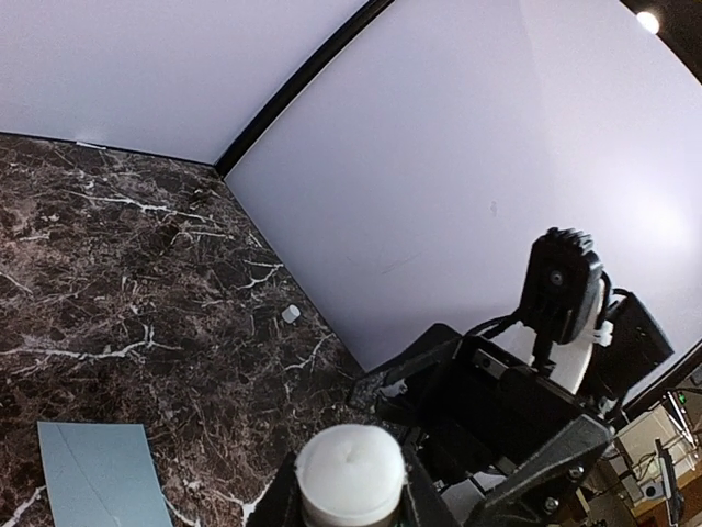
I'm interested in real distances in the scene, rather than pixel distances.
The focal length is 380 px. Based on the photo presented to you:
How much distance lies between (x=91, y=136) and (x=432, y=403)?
67.4 centimetres

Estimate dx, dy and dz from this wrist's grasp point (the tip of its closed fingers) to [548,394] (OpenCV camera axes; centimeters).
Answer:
(10.4, 1.3, 7.4)

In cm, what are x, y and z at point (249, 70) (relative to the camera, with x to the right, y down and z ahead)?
(-19.1, -40.0, 69.2)

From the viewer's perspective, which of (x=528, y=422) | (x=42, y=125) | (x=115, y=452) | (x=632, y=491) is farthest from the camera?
(x=632, y=491)

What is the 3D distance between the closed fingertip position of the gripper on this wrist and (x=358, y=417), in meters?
0.546

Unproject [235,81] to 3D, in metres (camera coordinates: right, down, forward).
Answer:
(-0.219, -0.376, 0.691)

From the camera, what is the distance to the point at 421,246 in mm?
736

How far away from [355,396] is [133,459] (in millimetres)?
258

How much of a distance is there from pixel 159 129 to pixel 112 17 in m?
0.278

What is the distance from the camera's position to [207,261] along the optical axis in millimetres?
586

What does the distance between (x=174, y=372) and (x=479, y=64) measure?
2.478ft

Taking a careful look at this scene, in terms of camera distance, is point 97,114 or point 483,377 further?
point 97,114

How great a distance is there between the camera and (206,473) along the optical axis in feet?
1.097

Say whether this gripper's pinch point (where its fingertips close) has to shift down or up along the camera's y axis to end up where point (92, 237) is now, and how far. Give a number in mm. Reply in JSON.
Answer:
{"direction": "up", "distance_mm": 90}

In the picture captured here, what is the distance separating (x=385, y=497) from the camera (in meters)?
0.062

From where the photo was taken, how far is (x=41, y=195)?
381mm

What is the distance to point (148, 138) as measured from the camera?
2.131 ft

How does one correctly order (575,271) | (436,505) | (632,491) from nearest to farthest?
(436,505) → (575,271) → (632,491)

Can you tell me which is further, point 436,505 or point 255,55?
point 255,55

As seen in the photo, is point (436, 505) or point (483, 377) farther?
point (483, 377)

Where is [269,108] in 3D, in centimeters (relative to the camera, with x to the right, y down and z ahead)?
(-17.1, -36.8, 82.3)

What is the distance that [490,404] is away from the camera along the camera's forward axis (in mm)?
194

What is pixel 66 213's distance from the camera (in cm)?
40.3

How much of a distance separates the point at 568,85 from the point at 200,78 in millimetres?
714

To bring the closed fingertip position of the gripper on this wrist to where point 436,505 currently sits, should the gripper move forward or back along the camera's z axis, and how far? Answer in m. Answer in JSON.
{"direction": "back", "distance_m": 0.029}

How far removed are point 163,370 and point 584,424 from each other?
0.403 metres

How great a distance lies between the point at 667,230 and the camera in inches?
21.02
